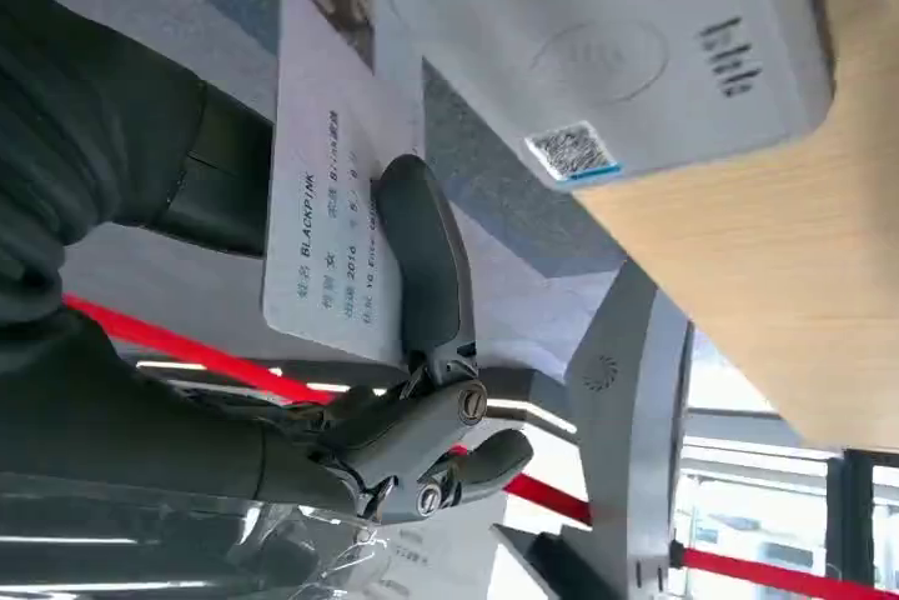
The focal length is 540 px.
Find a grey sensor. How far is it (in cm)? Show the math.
Pixel: (646, 75)
Edge pixels: (463, 94), (832, 94)
Apparent size = 832 - 463 = 369 px
Physical size: about 9.3 cm
Distance from the camera = focal length * physical size / apparent size = 540 * 9.3 / 369 = 13.6 cm
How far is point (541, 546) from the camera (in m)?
1.121
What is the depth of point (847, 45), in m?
0.144
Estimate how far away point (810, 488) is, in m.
3.043
